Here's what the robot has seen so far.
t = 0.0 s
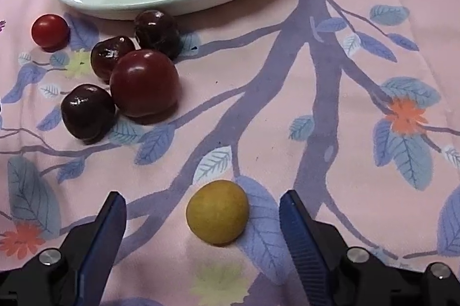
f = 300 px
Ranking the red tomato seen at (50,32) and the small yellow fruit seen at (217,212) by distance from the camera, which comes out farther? red tomato
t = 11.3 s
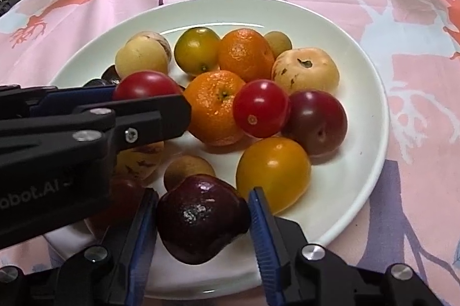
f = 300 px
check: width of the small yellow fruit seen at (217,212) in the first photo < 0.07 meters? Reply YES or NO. YES.
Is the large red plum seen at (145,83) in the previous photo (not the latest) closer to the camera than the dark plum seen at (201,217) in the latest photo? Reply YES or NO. NO.
